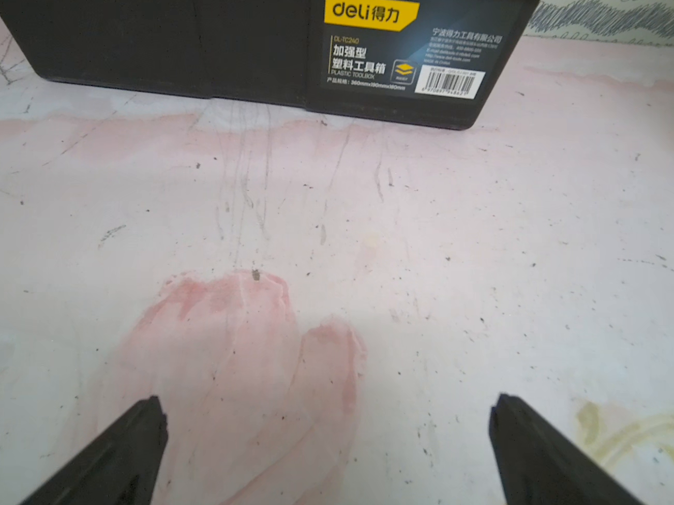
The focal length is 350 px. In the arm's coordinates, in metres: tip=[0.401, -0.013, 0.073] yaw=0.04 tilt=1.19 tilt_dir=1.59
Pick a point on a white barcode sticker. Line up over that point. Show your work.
White barcode sticker: pixel (444, 82)
Going straight down, the gripper lands at: (320, 459)
Error right in the picture: about 0.079 m
Error up in the picture: about 0.195 m
Picture right, in the arm's axes = (cos(yaw), sin(yaw)) = (cos(0.04), sin(0.04)) = (0.999, 0.040)
Picture up, in the arm's axes = (-sin(yaw), cos(yaw)) = (-0.040, 0.999)
Move = error right * picture right + error up * picture up = 0.079 * (0.999, 0.040) + 0.195 * (-0.040, 0.999) = (0.071, 0.198) m
Target = tip + move = (0.401, -0.013) + (0.071, 0.198) = (0.472, 0.185) m
Distance to move = sqrt(0.071^2 + 0.198^2) = 0.210 m
Lined up to begin with (within 0.02 m)? 0.210 >= 0.02, so no
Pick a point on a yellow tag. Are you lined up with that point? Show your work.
Yellow tag: pixel (357, 11)
Going straight down, the gripper lands at: (320, 459)
Error right in the picture: about 0.016 m
Error up in the picture: about 0.197 m
Picture right, in the arm's axes = (cos(yaw), sin(yaw)) = (cos(0.04), sin(0.04)) = (0.999, 0.040)
Picture up, in the arm's axes = (-sin(yaw), cos(yaw)) = (-0.040, 0.999)
Move = error right * picture right + error up * picture up = 0.016 * (0.999, 0.040) + 0.197 * (-0.040, 0.999) = (0.008, 0.197) m
Target = tip + move = (0.401, -0.013) + (0.008, 0.197) = (0.409, 0.184) m
Distance to move = sqrt(0.008^2 + 0.197^2) = 0.197 m
Lined up (within 0.02 m)? 0.197 >= 0.02, so no
